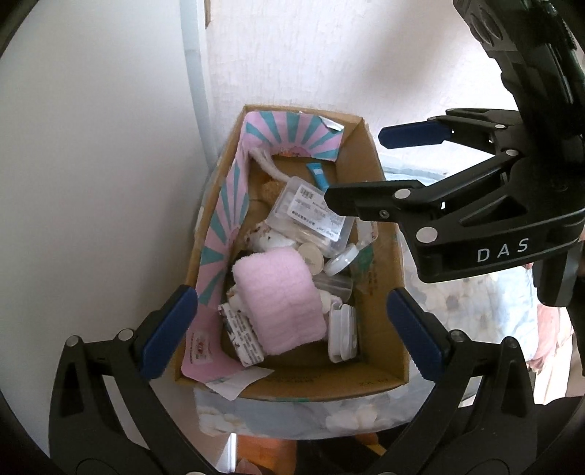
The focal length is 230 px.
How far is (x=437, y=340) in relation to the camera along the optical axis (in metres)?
0.065

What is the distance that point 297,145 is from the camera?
329 mm

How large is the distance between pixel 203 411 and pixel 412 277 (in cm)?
34.8

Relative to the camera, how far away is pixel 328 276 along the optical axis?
26.2 cm

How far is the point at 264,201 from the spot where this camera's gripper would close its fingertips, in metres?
0.204

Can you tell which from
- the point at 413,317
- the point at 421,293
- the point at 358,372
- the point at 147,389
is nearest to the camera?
the point at 147,389

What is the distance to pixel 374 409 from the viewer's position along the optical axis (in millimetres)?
239

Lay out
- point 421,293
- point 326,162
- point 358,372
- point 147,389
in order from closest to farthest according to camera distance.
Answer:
point 147,389 < point 358,372 < point 421,293 < point 326,162

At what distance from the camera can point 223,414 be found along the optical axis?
0.706 feet

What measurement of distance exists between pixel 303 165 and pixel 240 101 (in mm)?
144

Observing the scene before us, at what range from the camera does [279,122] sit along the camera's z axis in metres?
0.292

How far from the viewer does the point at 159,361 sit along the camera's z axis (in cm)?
6.7

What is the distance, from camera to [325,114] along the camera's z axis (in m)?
0.276

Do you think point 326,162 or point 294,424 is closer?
point 294,424

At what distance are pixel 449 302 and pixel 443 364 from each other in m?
0.290

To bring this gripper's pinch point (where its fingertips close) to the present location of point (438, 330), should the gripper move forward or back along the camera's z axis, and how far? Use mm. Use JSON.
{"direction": "back", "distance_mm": 59}

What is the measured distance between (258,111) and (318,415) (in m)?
0.427

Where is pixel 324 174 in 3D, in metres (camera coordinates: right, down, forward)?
(0.049, -0.097, 0.340)

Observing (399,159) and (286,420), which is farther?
(399,159)

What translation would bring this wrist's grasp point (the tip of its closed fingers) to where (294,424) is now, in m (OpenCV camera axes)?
(0.003, 0.215, 0.090)

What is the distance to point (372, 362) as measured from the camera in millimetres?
211

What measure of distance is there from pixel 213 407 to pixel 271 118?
1.324ft

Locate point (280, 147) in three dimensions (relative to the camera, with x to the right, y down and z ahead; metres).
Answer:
(-0.019, -0.139, 0.332)

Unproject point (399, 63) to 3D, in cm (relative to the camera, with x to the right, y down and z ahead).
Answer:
(16.0, -26.0, 23.3)

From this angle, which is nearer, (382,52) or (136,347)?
(136,347)

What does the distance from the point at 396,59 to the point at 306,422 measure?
52.9cm

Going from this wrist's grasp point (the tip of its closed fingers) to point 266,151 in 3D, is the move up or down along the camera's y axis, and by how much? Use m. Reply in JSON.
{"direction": "up", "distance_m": 0.164}
